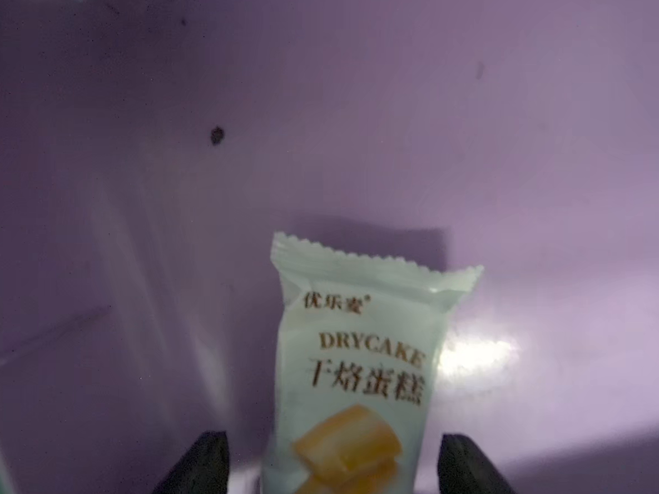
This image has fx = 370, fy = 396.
Q: Say the depth of the spot at (640, 89).
Options: 0.103 m | 0.018 m | 0.058 m | 0.032 m
A: 0.103 m
Q: So how far away from us is the spot at (171, 313) in this picture?
Options: 0.306 m | 0.187 m | 0.114 m
A: 0.114 m
Q: What's the camera depth reading for the spot at (263, 237)?
Options: 0.068 m | 0.181 m | 0.111 m
A: 0.111 m
Q: Please verify whether the lens is less than 0.3 m from the spot at (197, 309).
Options: Yes | No
A: Yes
